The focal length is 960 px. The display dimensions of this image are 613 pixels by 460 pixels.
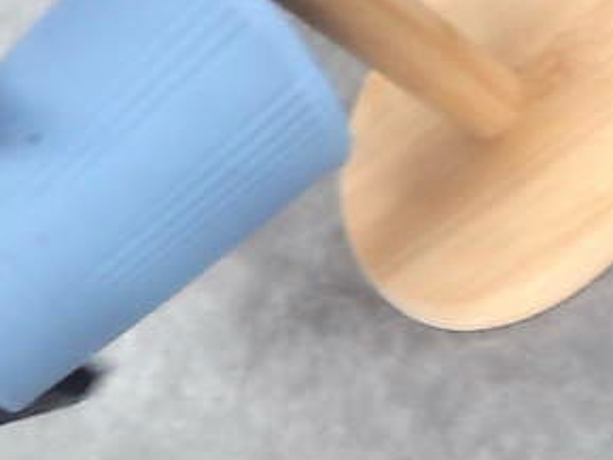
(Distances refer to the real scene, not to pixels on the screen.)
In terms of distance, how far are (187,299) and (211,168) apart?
230 mm

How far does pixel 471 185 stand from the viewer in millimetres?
320

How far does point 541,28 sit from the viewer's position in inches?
12.60

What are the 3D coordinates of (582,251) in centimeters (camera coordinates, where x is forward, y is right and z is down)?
(28.2, 8.3, 0.6)

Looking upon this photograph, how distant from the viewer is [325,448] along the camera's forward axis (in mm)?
347

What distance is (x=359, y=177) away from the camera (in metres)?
0.368

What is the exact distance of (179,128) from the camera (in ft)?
0.734

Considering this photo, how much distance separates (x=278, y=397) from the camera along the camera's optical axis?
0.377 metres

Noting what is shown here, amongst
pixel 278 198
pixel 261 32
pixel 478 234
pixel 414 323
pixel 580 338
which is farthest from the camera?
pixel 414 323

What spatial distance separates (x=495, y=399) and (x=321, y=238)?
0.122m

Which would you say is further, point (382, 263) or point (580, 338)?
point (382, 263)

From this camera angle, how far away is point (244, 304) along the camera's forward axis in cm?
41.7

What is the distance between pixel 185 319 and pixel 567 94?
0.710ft

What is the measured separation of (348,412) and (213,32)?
16.8 centimetres

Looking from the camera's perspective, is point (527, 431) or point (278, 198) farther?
point (527, 431)

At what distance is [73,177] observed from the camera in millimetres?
224

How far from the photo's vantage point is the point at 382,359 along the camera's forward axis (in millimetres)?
342

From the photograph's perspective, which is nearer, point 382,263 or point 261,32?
point 261,32

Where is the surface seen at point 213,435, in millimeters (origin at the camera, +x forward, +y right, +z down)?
(399, -39, 86)

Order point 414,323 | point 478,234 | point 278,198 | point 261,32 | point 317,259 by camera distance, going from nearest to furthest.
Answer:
1. point 261,32
2. point 278,198
3. point 478,234
4. point 414,323
5. point 317,259

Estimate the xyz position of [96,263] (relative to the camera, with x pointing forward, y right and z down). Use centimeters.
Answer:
(22.9, -4.8, 0.8)

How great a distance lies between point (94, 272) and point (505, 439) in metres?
0.136

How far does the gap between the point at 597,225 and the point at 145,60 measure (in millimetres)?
139
